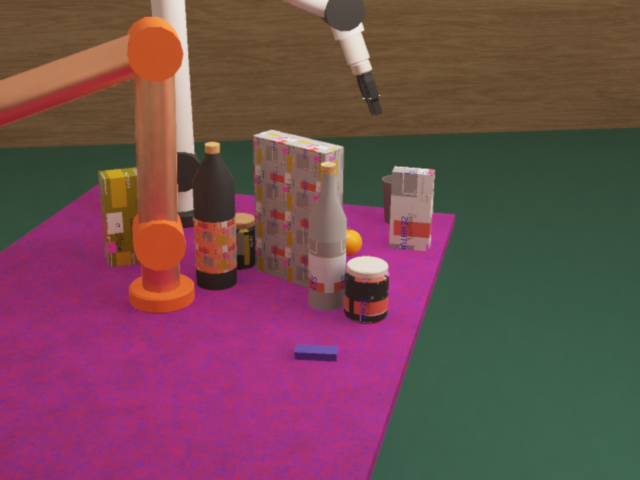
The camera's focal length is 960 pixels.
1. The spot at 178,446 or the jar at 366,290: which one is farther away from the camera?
jar at 366,290
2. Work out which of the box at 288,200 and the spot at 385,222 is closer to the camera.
box at 288,200
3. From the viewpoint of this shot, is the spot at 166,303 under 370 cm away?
Yes.
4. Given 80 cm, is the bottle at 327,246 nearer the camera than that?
No.
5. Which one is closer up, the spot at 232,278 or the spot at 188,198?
spot at 232,278
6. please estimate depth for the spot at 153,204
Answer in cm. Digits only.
188
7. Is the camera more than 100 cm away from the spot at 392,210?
Yes.
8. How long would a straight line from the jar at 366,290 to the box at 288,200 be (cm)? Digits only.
28
